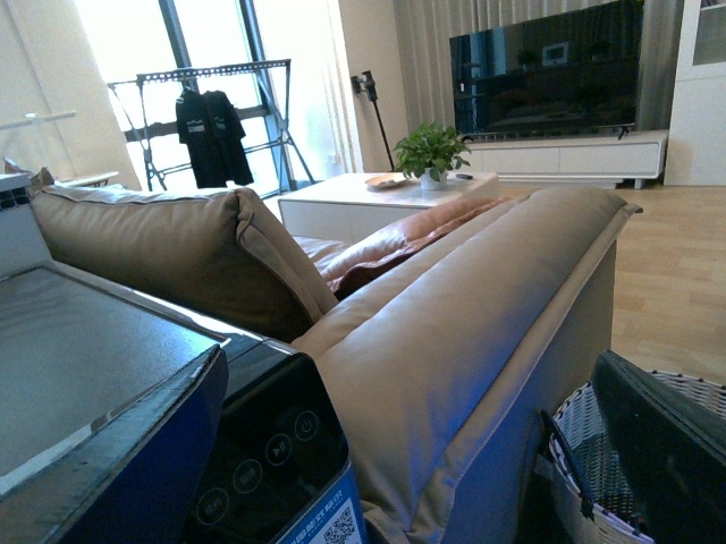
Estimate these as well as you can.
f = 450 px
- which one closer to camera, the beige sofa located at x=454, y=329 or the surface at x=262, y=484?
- Weighing the beige sofa located at x=454, y=329 against the surface at x=262, y=484 for camera distance, the nearer is the surface at x=262, y=484.
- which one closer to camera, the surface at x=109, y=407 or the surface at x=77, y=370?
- Weighing the surface at x=109, y=407 against the surface at x=77, y=370 for camera distance, the nearer is the surface at x=109, y=407.
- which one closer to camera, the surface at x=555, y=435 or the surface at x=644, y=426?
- Weighing the surface at x=555, y=435 against the surface at x=644, y=426 for camera distance, the nearer is the surface at x=644, y=426.
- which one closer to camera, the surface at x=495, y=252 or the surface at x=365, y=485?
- Weighing the surface at x=495, y=252 against the surface at x=365, y=485 for camera distance, the nearer is the surface at x=365, y=485.
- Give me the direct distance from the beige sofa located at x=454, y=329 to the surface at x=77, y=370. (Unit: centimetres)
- The vector from the beige sofa located at x=454, y=329 to the surface at x=77, y=370 has a length of 39.3 cm.
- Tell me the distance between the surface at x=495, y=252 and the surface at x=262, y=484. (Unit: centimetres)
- The estimated distance from the surface at x=262, y=484 to the surface at x=495, y=252 is 57.7 cm.
